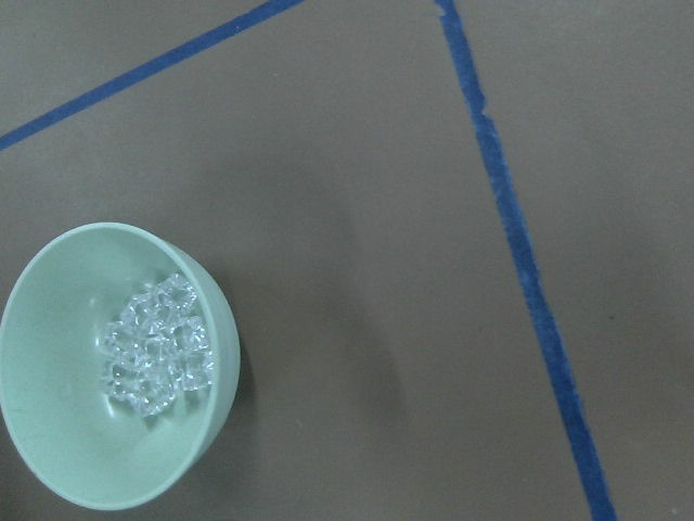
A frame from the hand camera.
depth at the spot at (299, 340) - 27 cm
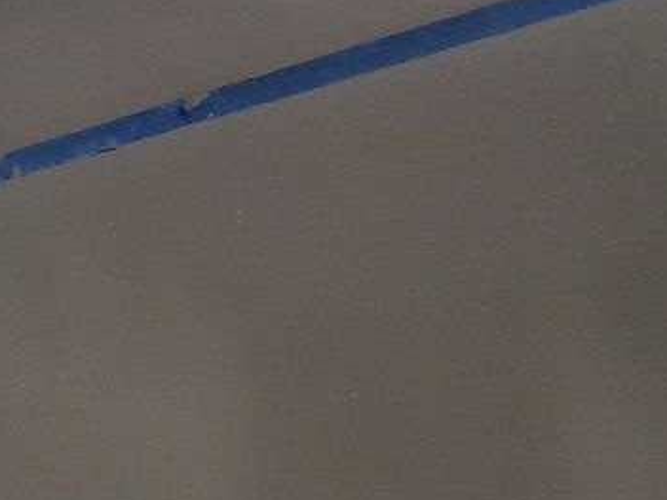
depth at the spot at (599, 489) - 28 cm
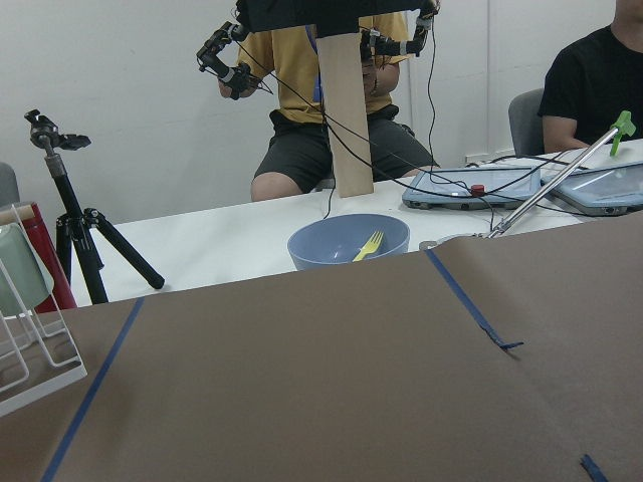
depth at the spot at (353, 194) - 123 cm
